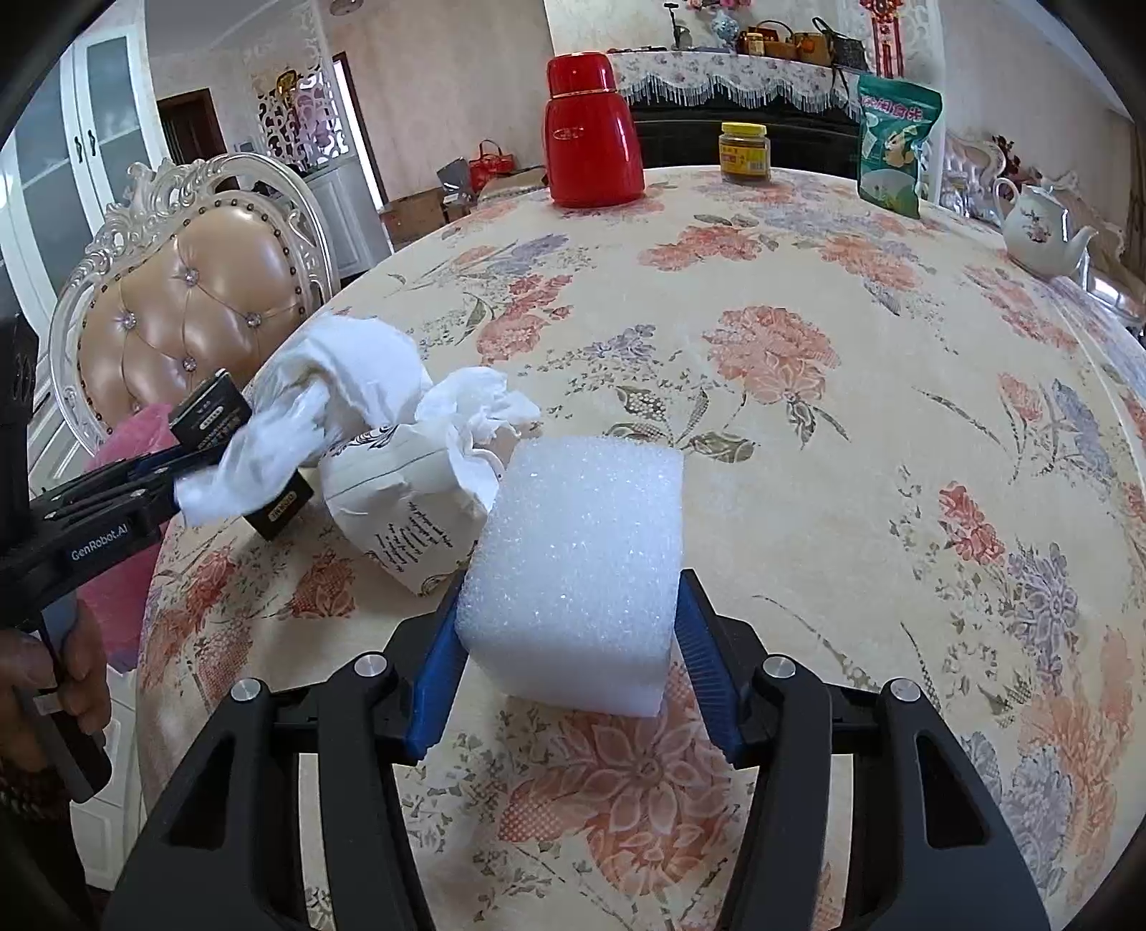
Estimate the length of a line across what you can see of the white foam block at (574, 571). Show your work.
True size ≈ 5.1 cm
Edge pixels: (472, 558), (677, 584)
Apparent size = sqrt((677 - 472)^2 + (584 - 558)^2) = 207 px
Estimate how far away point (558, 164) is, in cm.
49.7
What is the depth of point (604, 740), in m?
0.12
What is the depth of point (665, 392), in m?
0.24
